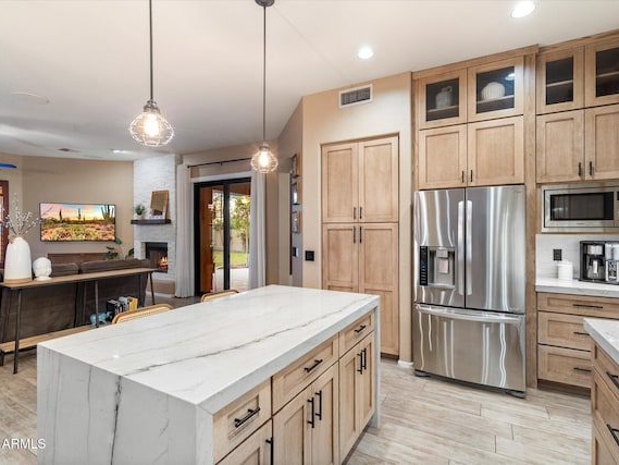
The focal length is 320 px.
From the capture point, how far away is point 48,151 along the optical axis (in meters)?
6.55

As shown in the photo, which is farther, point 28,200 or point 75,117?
point 28,200

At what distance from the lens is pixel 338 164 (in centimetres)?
348

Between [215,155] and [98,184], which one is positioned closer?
[215,155]

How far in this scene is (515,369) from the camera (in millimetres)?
2525

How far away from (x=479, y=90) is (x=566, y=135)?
2.65ft

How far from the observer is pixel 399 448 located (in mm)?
1971

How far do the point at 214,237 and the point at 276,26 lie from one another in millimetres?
4708

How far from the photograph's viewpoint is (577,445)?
196 centimetres

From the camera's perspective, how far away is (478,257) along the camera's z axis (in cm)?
265

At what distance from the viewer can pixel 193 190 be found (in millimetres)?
6512

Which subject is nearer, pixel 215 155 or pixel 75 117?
pixel 75 117

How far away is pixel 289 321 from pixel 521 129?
2569 millimetres

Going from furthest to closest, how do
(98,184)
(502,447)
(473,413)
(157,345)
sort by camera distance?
(98,184)
(473,413)
(502,447)
(157,345)

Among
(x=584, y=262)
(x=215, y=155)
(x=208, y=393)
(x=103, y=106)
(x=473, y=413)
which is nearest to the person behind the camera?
(x=208, y=393)

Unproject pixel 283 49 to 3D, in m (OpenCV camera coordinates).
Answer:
(-0.22, -1.57, 2.72)

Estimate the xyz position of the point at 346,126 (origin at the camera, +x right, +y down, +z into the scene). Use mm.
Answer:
(401, -1140, 3399)

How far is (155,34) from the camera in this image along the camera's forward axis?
8.30 feet

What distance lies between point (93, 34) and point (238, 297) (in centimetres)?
241

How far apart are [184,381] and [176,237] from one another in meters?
6.03

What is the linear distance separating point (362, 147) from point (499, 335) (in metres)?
2.16

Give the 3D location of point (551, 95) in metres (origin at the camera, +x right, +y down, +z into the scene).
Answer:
(2.05, -1.16, 2.63)

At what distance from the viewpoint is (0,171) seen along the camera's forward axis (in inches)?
258
